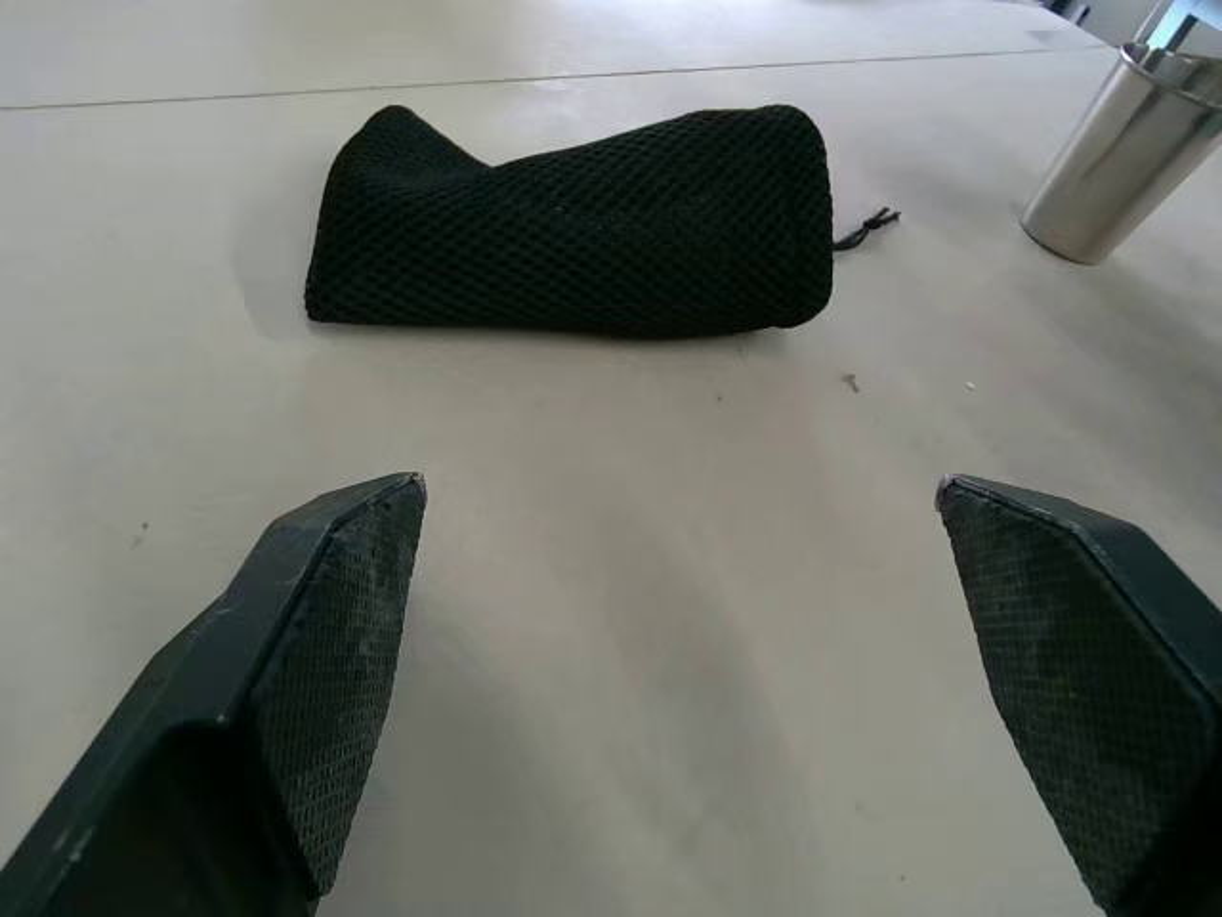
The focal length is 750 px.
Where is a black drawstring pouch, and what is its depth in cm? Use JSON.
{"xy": [684, 228], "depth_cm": 20.9}
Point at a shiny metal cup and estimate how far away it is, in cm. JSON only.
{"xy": [1152, 125], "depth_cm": 29.2}
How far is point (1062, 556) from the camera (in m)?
0.074
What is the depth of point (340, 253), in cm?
19.1
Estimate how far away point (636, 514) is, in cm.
17.4
